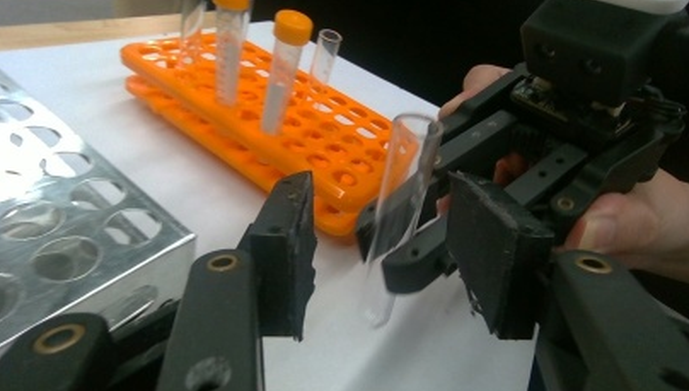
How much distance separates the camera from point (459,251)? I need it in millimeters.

about 95 millimeters

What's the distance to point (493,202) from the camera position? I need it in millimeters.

about 82 millimeters

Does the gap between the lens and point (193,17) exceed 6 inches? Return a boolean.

true

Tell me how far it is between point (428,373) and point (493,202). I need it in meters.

about 0.164 meters

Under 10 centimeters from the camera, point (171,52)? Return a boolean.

false

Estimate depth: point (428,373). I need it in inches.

about 8.3 inches

